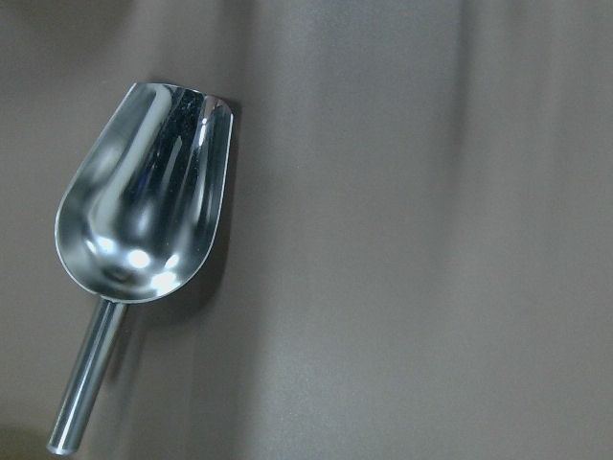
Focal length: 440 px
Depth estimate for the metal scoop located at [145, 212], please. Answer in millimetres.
258 mm or so.
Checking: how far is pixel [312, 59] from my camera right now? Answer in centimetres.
Its depth is about 29 cm.
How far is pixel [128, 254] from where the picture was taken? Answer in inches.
10 in, roughly.
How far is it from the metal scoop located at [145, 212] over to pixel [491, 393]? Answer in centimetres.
My estimate is 25 cm.
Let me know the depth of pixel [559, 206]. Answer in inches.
Somewhere near 11 in.
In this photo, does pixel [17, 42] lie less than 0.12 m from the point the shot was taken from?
no
